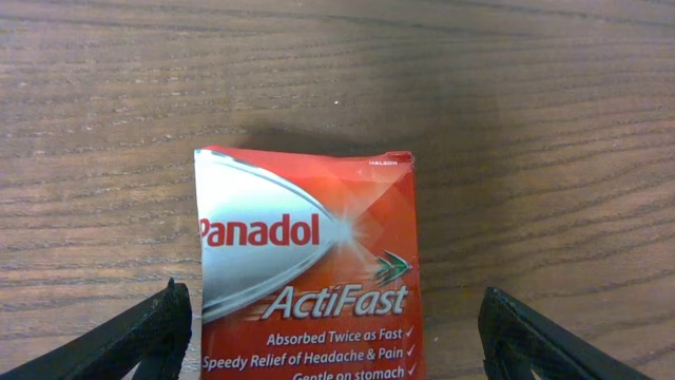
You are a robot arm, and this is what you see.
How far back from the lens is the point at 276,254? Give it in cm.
~9.7 cm
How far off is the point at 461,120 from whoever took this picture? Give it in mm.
~147 mm
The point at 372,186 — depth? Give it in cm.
~10.6 cm
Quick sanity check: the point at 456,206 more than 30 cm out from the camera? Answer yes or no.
No
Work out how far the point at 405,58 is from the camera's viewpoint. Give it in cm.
~15.3 cm
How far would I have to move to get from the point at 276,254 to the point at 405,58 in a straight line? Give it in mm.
~107 mm
